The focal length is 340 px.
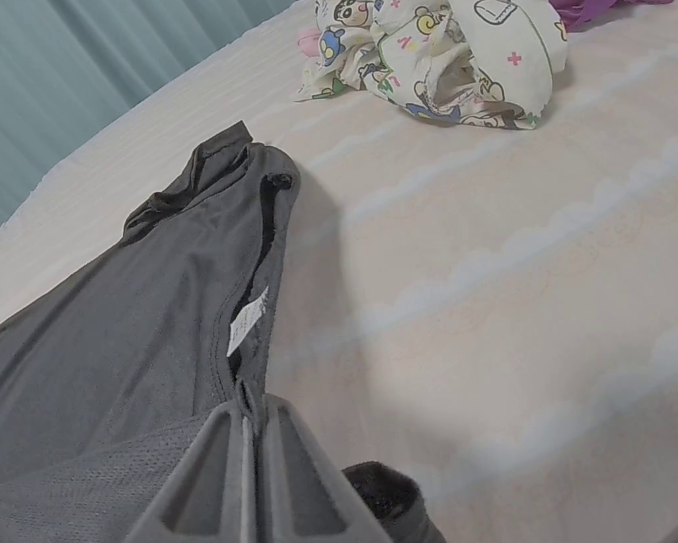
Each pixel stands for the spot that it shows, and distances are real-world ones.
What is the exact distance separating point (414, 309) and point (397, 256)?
0.035 metres

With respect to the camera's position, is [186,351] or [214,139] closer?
[186,351]

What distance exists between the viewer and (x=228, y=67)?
69.2 cm

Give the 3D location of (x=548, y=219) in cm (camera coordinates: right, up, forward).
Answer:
(10.7, 2.3, 16.8)

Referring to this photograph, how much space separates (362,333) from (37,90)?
191.9 cm

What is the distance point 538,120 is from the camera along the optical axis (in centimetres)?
20.8

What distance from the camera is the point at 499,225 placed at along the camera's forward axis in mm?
178

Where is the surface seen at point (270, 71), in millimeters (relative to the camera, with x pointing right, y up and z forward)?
(-101, 330, 503)

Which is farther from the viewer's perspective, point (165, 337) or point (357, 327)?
point (165, 337)

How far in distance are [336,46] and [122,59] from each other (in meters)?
1.460

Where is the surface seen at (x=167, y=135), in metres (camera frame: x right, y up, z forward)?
(-0.301, 0.243, 0.530)

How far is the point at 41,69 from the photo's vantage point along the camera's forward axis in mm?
1019

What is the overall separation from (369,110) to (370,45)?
2.78 inches

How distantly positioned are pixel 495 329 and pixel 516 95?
5.32 inches

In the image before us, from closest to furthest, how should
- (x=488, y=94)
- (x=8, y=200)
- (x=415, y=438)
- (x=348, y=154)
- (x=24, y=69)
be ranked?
1. (x=415, y=438)
2. (x=488, y=94)
3. (x=348, y=154)
4. (x=24, y=69)
5. (x=8, y=200)

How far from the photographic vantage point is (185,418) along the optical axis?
0.523 ft

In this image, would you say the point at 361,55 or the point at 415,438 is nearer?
the point at 415,438

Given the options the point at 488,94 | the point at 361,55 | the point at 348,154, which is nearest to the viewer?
the point at 488,94

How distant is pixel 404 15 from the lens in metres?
0.235

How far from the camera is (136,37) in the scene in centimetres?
108.7

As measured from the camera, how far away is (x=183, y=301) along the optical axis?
21.9 centimetres

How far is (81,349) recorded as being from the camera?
0.233 metres

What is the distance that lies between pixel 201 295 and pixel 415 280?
0.441 feet
